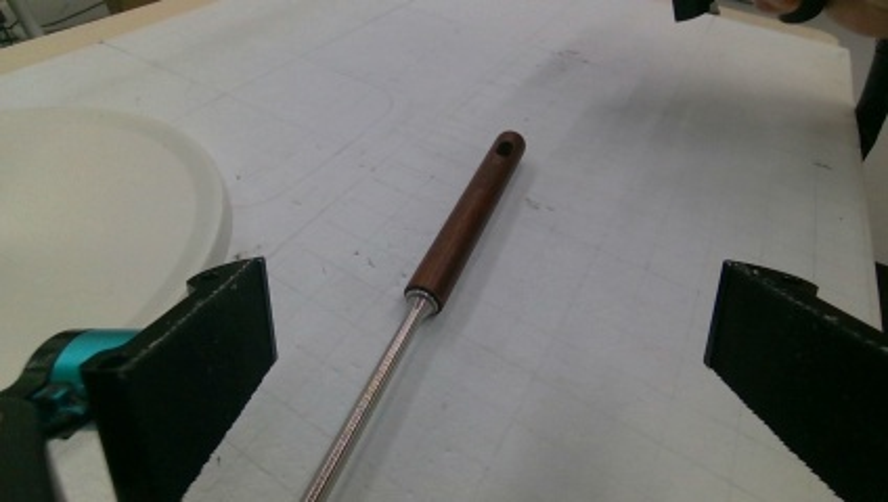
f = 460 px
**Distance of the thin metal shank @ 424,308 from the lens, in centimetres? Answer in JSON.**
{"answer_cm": 18.2}

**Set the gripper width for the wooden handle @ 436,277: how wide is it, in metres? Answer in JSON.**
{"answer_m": 0.016}

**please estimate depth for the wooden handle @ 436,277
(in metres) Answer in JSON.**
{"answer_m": 0.186}

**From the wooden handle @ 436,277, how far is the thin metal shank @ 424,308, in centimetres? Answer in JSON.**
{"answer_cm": 1.4}

